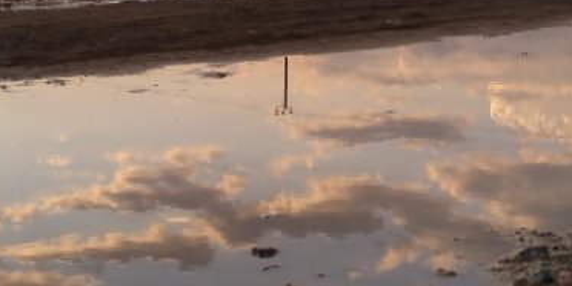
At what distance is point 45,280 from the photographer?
23.8ft

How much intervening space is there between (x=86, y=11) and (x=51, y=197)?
20.9 metres

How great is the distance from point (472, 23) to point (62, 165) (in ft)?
56.7

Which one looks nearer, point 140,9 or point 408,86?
point 408,86

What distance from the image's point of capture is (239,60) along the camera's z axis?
758 inches

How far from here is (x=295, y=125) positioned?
12735mm

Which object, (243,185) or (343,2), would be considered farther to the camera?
(343,2)

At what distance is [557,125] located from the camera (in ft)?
39.8

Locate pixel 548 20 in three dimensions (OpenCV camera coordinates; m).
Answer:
(7.83, -3.64, 26.24)

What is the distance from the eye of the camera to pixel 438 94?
48.2ft

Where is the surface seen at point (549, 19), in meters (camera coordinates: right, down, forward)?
(8.01, -3.75, 26.68)

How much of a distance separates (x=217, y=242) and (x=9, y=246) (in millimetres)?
1828

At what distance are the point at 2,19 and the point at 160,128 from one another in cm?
1647

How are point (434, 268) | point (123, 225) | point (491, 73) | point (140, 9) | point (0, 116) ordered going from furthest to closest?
point (140, 9) > point (491, 73) > point (0, 116) > point (123, 225) > point (434, 268)

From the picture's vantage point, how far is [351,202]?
29.5ft

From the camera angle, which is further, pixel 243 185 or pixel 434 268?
pixel 243 185

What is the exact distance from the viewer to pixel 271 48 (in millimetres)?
21133

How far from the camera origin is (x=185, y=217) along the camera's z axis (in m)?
8.70

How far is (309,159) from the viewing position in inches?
426

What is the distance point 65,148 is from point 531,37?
14103 millimetres

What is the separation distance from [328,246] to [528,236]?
1.71 meters

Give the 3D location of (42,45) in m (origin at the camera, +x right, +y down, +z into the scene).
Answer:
(-5.80, -2.34, 21.45)

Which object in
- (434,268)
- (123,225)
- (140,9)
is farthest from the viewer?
(140,9)
